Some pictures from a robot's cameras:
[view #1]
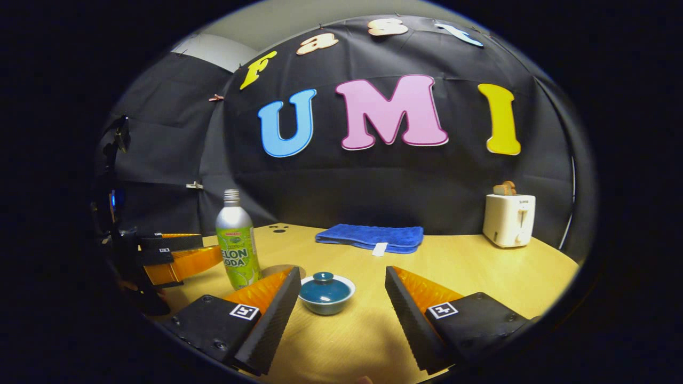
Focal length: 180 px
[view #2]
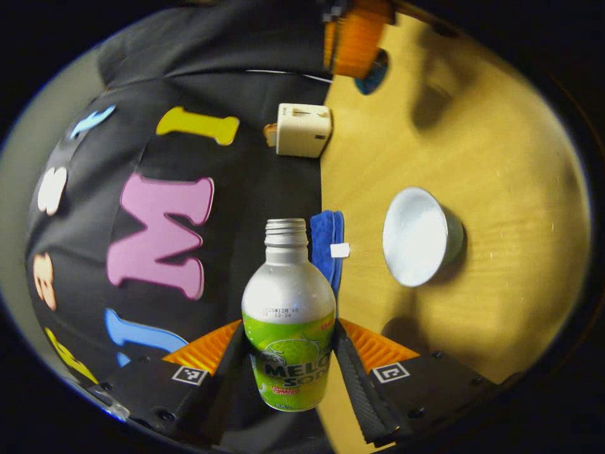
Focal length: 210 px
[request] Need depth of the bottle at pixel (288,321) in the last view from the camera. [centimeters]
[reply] around 9.6 cm
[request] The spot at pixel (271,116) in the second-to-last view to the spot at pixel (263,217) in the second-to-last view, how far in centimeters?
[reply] around 63.6 cm
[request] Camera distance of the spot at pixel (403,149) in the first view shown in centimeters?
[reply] around 52.7 cm
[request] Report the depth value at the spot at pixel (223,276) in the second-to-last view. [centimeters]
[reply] around 26.4 cm
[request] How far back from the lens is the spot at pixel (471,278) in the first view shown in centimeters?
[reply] around 22.1 cm
